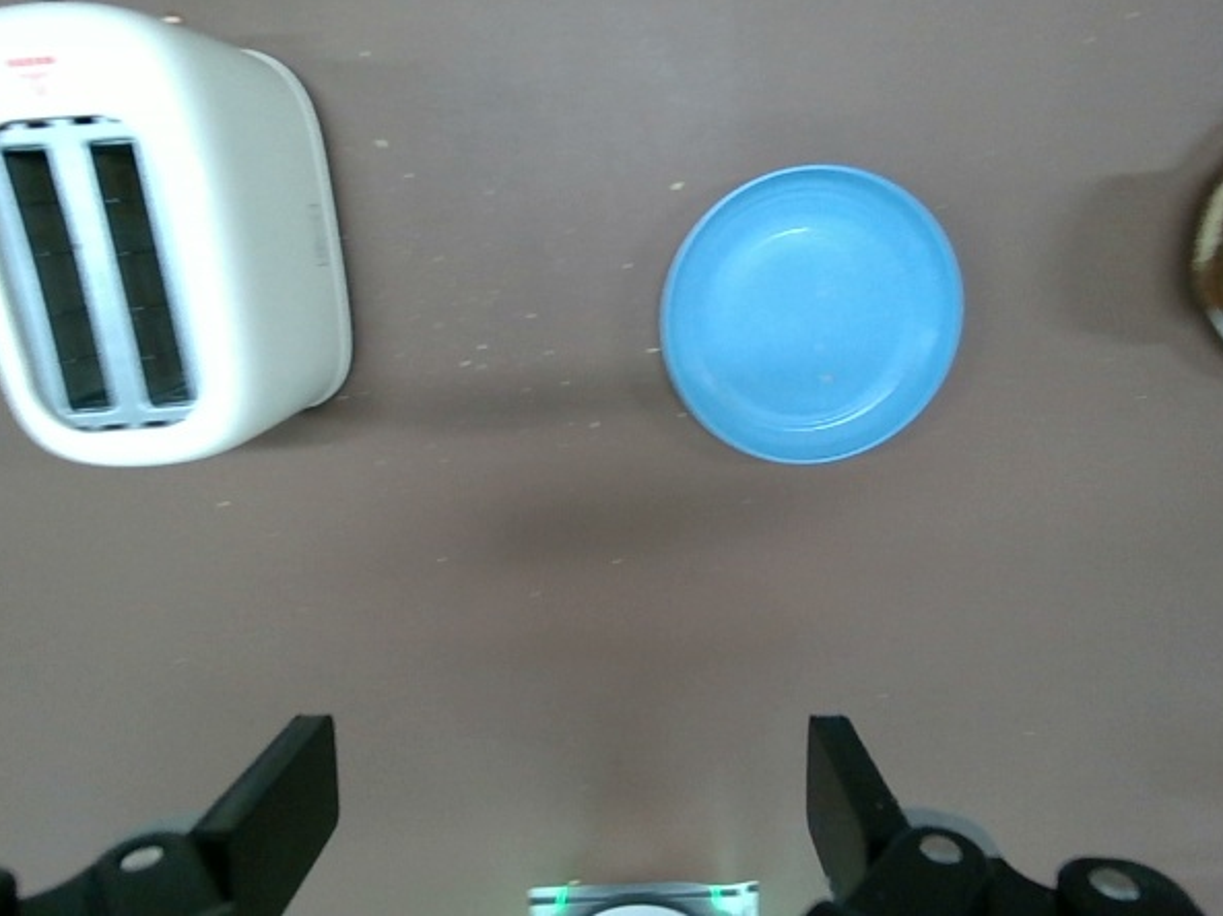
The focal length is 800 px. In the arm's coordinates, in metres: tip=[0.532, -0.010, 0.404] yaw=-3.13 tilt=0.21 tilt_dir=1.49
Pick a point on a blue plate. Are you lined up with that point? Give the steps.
Blue plate: pixel (813, 296)
Spot straight below the gripper: (620, 345)
Offset right in the image: about 0.132 m
Offset up in the image: about 0.033 m
Image right, in the arm's axes = (cos(yaw), sin(yaw)) = (cos(-3.13), sin(-3.13)) = (-1.000, -0.012)
Image up, in the arm's axes = (-sin(yaw), cos(yaw)) = (0.012, -1.000)
Move = offset right * image right + offset up * image up = 0.132 * (-1.000, -0.012) + 0.033 * (0.012, -1.000) = (-0.132, -0.035) m
New position = tip + move = (0.532, -0.010) + (-0.132, -0.035) = (0.400, -0.045) m
Distance to move = sqrt((-0.132)^2 + (-0.035)^2) = 0.137 m
Lined up (within 0.02 m)? 0.137 >= 0.02, so no
